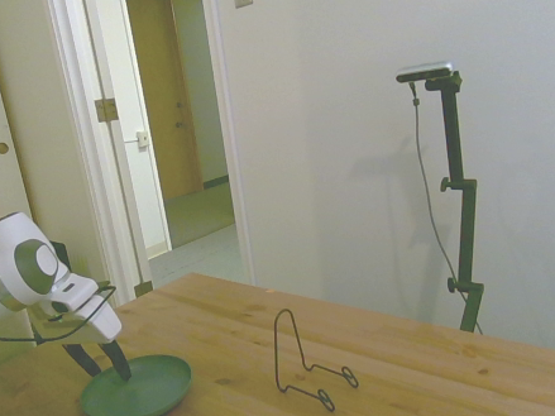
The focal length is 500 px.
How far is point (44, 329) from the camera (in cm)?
91.1
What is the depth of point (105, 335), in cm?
81.9
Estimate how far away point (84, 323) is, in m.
0.84
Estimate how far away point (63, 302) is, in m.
0.80
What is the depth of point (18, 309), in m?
0.74
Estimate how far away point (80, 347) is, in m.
0.93
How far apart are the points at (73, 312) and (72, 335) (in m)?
0.09
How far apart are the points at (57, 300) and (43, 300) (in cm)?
2.8
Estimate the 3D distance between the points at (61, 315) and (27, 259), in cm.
16.1
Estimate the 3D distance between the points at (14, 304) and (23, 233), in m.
0.12
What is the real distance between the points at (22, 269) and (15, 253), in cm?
2.8
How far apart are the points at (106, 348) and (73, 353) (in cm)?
11.0
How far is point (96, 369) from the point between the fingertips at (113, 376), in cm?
4.3
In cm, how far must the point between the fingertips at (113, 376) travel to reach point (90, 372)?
4.7
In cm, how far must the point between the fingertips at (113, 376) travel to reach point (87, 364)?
5.4
